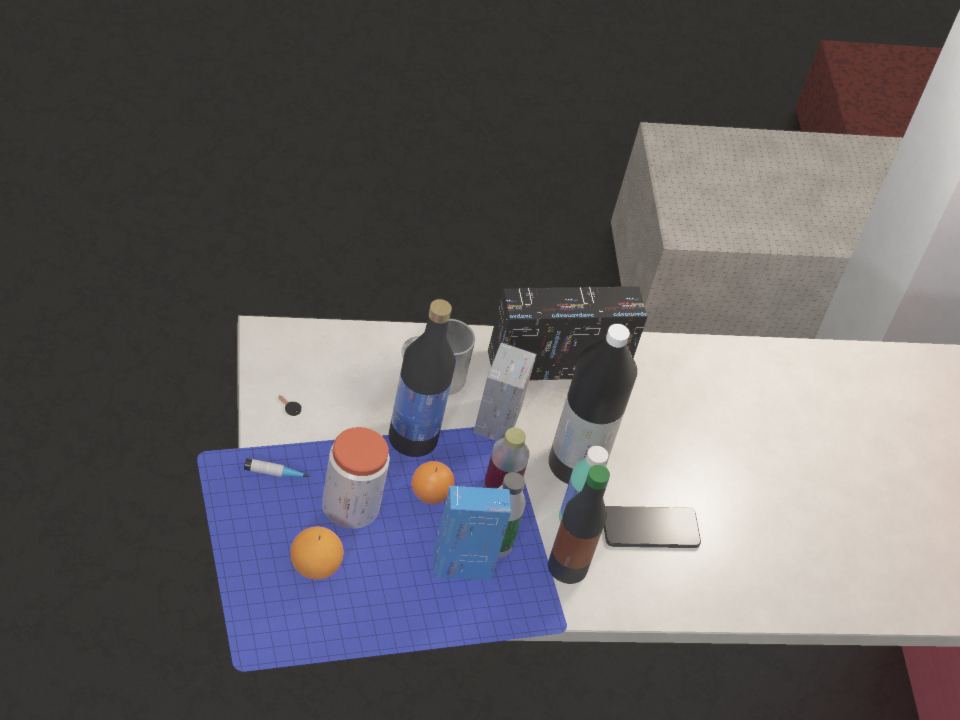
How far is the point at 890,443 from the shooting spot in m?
3.158

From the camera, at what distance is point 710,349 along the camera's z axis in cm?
322.6

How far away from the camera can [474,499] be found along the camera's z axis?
2747 millimetres

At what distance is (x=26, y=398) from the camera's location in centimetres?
393.6

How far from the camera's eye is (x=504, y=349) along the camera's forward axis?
2975 mm

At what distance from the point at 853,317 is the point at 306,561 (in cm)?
150.2

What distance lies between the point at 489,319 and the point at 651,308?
0.350 m

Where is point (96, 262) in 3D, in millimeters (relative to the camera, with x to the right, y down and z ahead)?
(-807, -205, 4188)

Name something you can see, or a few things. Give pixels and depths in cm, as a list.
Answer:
- key [291, 406]: 301.4 cm
- bottle [580, 529]: 278.7 cm

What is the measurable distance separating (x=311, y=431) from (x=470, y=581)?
344 mm

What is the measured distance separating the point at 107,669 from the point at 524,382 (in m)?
1.108

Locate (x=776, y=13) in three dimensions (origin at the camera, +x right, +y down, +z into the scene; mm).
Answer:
(755, -883, 5071)

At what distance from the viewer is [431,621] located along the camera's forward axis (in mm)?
2813

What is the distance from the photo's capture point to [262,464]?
9.578 ft

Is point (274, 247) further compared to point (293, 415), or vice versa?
point (274, 247)

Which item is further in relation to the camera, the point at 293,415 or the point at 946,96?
the point at 946,96

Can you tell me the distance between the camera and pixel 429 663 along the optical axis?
12.119 feet

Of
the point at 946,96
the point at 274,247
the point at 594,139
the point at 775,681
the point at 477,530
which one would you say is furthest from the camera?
the point at 594,139
